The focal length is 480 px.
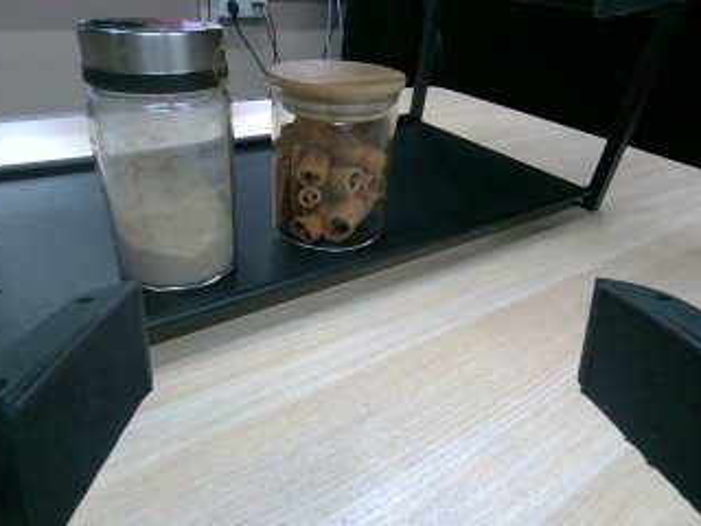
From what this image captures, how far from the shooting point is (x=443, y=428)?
0.696 ft

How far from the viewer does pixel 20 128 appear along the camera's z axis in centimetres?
49.3

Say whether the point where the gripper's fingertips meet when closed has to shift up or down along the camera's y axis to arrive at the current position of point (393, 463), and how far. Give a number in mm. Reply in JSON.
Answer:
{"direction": "down", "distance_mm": 74}

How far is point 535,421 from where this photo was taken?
0.22 meters

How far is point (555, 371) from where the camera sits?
25.4 centimetres

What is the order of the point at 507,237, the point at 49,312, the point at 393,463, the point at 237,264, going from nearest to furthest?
the point at 393,463 → the point at 49,312 → the point at 237,264 → the point at 507,237

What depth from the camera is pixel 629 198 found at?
1.618 ft

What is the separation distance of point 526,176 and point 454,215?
0.15 m

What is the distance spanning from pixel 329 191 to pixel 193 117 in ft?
0.34

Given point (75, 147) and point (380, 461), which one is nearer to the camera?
point (380, 461)

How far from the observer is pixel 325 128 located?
0.28 metres

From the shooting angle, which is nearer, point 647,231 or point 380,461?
point 380,461

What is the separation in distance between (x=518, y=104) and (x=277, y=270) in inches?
41.62

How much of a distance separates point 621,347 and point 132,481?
0.17m

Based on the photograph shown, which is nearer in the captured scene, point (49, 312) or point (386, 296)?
point (49, 312)

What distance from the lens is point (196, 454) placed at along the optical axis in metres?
0.19

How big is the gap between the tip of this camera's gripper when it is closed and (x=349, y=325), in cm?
15.7

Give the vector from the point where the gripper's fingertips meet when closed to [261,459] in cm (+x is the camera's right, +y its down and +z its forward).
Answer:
(-3.9, 7.1, 7.4)

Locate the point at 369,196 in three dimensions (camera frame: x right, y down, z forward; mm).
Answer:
(12, -43, 311)

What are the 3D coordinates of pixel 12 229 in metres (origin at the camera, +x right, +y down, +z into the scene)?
(-0.227, -0.023, 0.306)

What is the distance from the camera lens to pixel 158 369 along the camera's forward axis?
222 millimetres

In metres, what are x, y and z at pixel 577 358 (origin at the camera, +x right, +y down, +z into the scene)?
(0.123, 0.052, 0.263)

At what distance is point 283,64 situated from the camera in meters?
0.31

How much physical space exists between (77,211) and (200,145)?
170 mm

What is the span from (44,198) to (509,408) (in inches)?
13.85

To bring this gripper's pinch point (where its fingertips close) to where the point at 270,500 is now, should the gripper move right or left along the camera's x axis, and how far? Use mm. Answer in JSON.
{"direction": "left", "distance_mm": 33}

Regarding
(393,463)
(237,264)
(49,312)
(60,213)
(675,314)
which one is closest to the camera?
(675,314)
